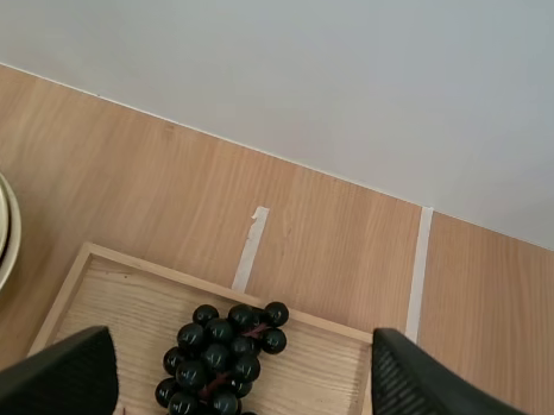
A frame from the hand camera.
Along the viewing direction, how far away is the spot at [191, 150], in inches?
That's 18.1 in.
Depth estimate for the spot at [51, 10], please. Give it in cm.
About 37.6 cm from the camera.
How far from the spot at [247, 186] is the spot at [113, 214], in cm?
Close to 12.6 cm.
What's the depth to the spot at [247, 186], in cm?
Approximately 45.3 cm.
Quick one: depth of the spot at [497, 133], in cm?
Estimated at 36.0 cm.
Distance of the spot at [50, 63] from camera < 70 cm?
yes
